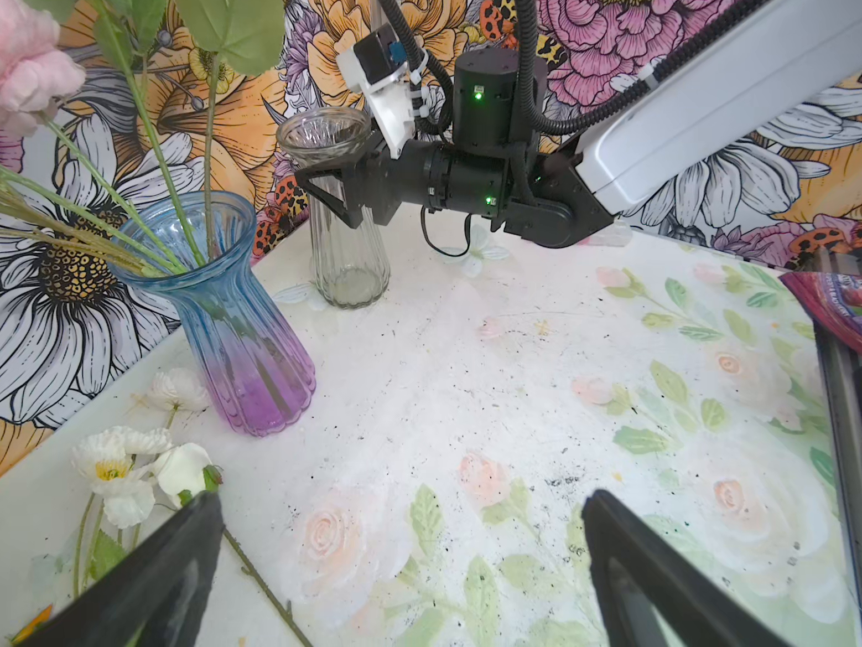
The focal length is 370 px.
Taking the stem at (249, 567) as zero, is the gripper's sideways error toward the camera's right or left?

right

Which side of the stem at (249, 567) do I put my fingers on to slide it closer to the gripper, right or left, in the camera view?

left

